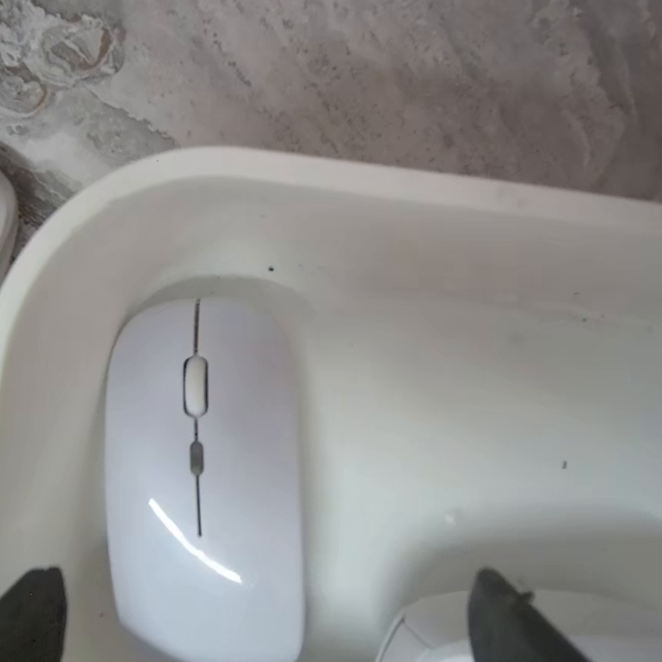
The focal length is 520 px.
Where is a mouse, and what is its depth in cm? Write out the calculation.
Position in the image: (200, 376)
Edges: (104, 494), (300, 486)
Apparent size = √((300 - 104)² + (494 - 486)²) = 196 px
Physical size ≈ 5.6 cm
Depth = focal length · physical size / apparent size = 520 · 5.6 / 196 = 14.9 cm
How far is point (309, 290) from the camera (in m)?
0.16
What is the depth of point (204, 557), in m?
0.14
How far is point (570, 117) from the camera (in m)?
0.16
